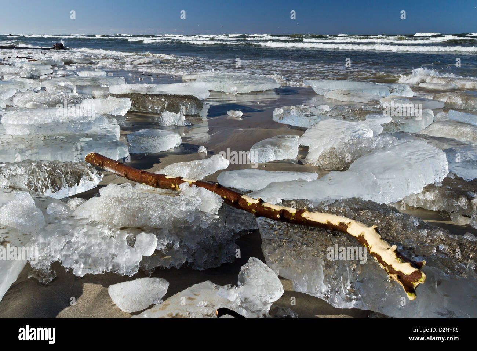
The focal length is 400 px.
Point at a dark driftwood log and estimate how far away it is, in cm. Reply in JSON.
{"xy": [287, 214], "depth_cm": 120.4}
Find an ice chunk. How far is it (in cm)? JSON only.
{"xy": [371, 177], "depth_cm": 155.7}
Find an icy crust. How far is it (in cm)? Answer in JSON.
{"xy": [131, 217], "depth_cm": 124.6}
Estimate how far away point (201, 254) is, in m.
1.22
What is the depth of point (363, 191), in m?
1.51
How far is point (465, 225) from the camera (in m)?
1.46
